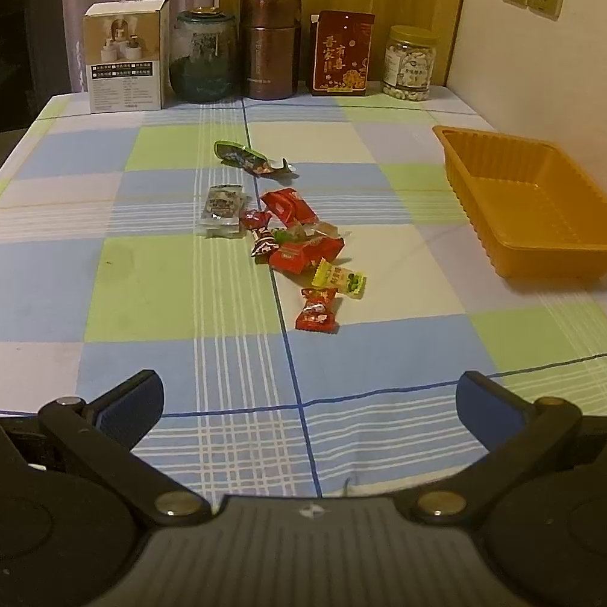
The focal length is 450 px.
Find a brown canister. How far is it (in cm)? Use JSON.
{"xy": [270, 26], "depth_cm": 69.8}
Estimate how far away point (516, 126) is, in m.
0.719
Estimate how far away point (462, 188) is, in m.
0.531
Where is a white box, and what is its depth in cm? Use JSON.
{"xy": [126, 34], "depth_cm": 62.1}
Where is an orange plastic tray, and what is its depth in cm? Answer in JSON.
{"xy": [541, 219], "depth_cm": 55.0}
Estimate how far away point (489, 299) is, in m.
0.427
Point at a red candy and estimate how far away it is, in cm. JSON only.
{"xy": [317, 317], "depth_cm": 38.2}
